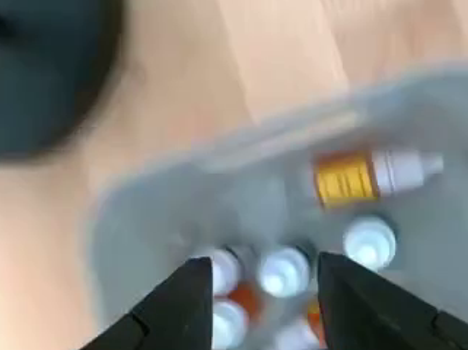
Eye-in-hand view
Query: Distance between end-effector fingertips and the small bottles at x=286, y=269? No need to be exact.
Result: About 8 cm.
